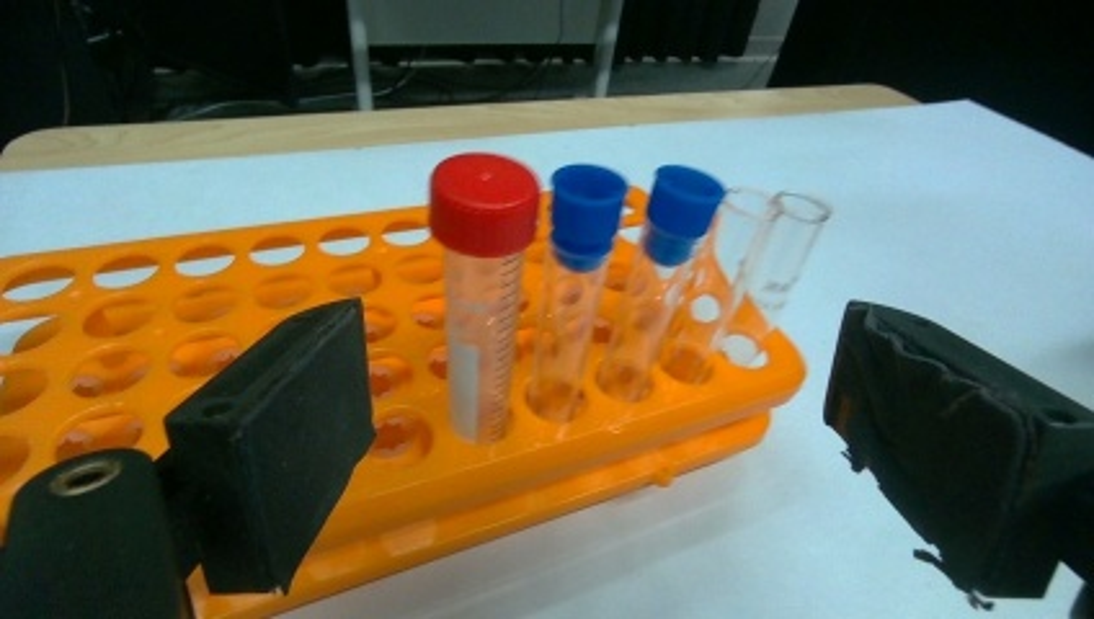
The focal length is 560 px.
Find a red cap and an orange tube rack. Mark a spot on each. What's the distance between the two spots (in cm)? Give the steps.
Red cap: at (483, 186), depth ≈ 10.1 cm
Orange tube rack: at (135, 315), depth ≈ 16.9 cm
Difference across the image ≈ 11.7 cm
Depth difference = 16.9 − 10.1 = 6.8 cm
Straight-line distance = √(difference across the image² + depth difference²) = √(11.7² + 6.8²) = 13.5 cm
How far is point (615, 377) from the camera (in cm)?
16.2
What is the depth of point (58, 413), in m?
0.140
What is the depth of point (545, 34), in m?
1.698
